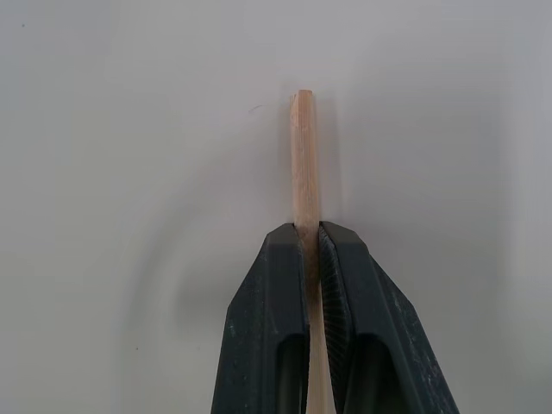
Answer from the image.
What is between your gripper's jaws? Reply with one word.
Stick
Work out how far the stick at 302,154 is from the camera's viewpoint. Report lengths in cm. Number only.
10
What depth does the camera see pixel 517,216 at in cm? Number only.
10
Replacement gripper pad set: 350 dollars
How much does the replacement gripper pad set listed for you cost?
The replacement gripper pad set costs 350 dollars.
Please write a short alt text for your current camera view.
A thin wooden stick between two black gripper jaws against a plain pale grey surface.
I'm wondering how far pixel 241,313 is from the stick at 302,154. Report lengths in cm. Number only.
5
I want to know how far pixel 517,216 is from pixel 346,85. Report lengths in cm. Number only.
7
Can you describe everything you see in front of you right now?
My two black gripper jaws reach in from the bottom of the view, with a thin, light-brown wooden stick between them. Behind them is a plain, pale grey surface with soft shadows and a few tiny dark specks.
